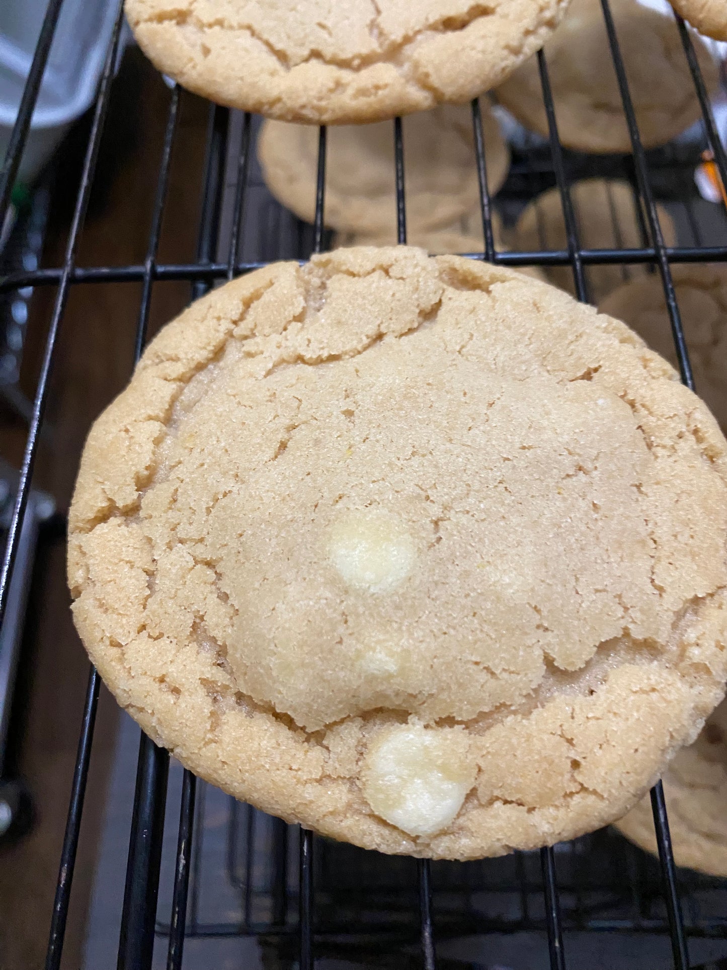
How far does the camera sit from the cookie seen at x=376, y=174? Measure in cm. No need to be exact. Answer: Maybe 31 cm.
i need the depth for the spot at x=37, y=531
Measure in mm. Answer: 303 mm, roughly.
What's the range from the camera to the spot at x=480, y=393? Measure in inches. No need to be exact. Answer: Close to 7 in.
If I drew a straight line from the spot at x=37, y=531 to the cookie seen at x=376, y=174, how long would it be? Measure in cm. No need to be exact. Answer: I get 17 cm.
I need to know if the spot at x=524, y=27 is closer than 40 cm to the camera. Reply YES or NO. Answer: YES
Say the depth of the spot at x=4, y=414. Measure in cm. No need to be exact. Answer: 32 cm or so.
